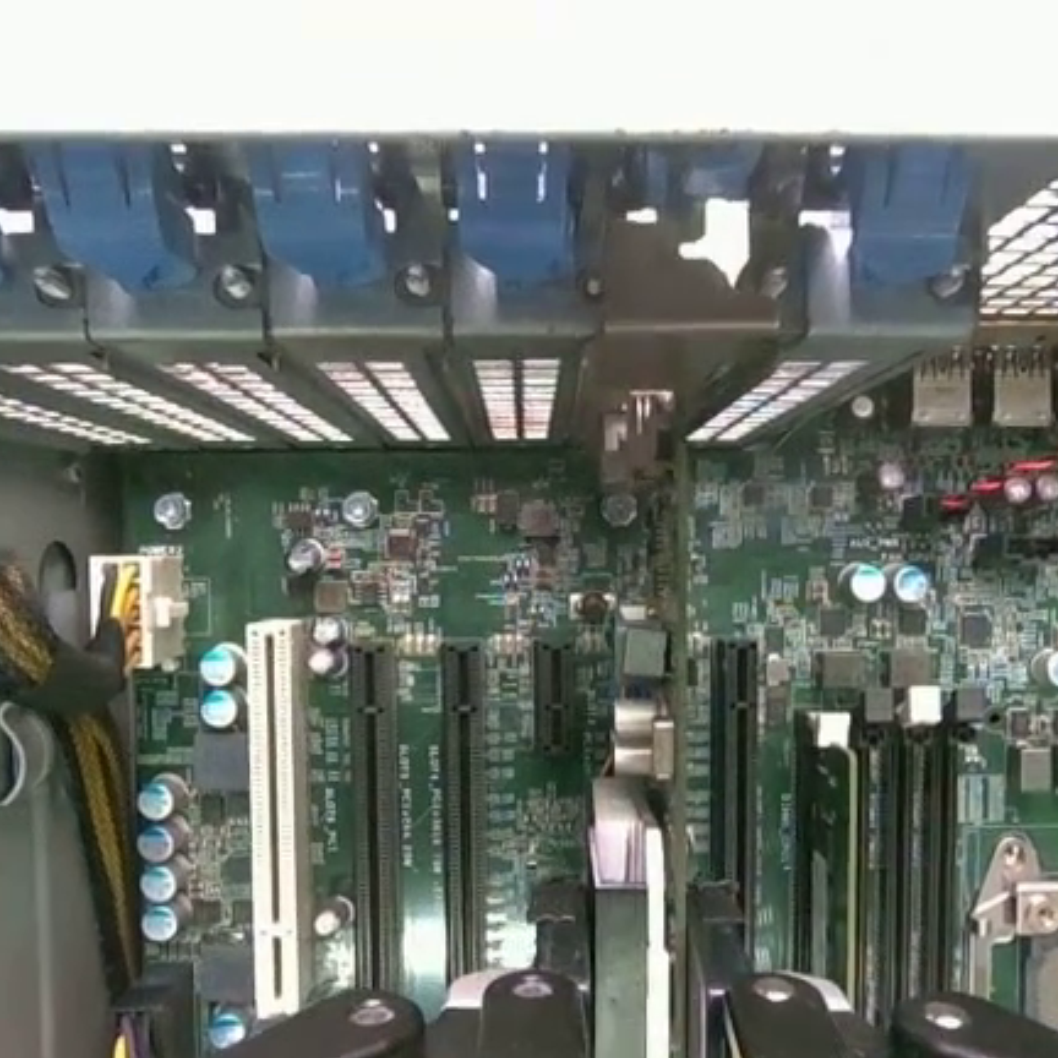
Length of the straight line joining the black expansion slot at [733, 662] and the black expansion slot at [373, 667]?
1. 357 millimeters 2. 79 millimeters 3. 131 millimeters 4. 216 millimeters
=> 2.
